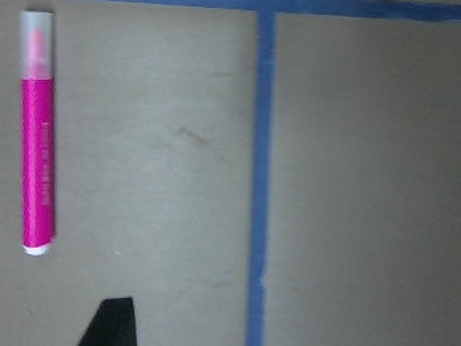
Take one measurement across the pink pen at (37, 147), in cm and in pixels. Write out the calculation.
Real span ≈ 13.6 cm
Opposite edges: (36, 12), (38, 254)
Span in pixels = √((38 − 36)² + (254 − 12)²) = 242 px
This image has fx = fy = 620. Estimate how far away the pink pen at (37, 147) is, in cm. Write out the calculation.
Distance from the camera = focal length × real span / span in pixels = 620 × 13.6 / 242 = 34.8 cm
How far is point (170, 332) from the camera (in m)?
0.360
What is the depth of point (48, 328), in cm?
36.0
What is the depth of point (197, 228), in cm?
35.1
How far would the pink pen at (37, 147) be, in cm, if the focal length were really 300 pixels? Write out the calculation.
Distance from the camera = focal length × real span / span in pixels = 300 × 13.6 / 242 = 16.9 cm
